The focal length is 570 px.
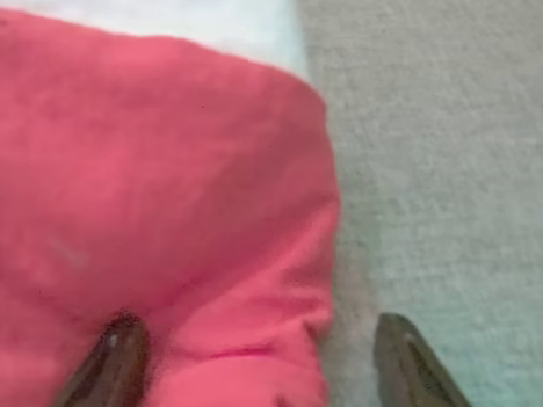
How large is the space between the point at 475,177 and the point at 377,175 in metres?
0.022

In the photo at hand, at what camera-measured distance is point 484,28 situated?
0.548 ft

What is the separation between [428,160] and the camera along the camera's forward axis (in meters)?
0.136

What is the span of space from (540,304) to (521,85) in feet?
0.209

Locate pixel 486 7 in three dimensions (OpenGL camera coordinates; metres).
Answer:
(0.061, 0.055, -0.174)

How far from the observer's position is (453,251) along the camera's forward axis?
12.0 cm

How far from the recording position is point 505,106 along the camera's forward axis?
0.484 ft

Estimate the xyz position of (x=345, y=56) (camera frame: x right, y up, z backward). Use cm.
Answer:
(1.9, 3.8, -15.9)

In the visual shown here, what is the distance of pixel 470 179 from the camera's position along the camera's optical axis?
0.132 meters

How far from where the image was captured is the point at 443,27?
0.549ft

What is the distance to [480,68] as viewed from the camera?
15.6 centimetres

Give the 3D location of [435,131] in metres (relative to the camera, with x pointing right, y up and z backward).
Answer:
(0.039, 0.017, -0.142)

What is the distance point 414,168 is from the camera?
0.440 ft

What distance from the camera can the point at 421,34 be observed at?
0.165 metres
